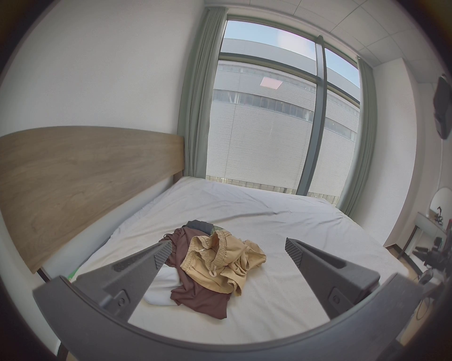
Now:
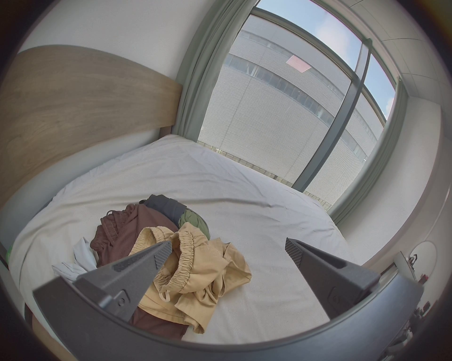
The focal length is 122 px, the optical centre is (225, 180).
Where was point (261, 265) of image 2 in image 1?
[274, 253]
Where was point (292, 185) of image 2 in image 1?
[296, 191]
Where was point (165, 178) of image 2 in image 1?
[192, 210]
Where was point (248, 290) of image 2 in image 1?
[268, 269]
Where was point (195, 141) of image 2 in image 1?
[204, 177]
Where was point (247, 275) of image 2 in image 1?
[262, 256]
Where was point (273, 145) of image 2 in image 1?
[268, 164]
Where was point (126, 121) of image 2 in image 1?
[153, 174]
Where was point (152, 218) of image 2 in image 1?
[194, 233]
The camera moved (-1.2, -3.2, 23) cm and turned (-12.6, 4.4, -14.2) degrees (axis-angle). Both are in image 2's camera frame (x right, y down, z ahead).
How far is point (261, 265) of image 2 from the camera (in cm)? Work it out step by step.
Same point in image 1: (274, 253)
Lens distortion: too large to triangulate
Depth by eye ≈ 37.9 cm
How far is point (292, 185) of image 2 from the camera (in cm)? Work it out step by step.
Same point in image 1: (296, 191)
Lens distortion: too large to triangulate
Depth by eye ≈ 147.7 cm
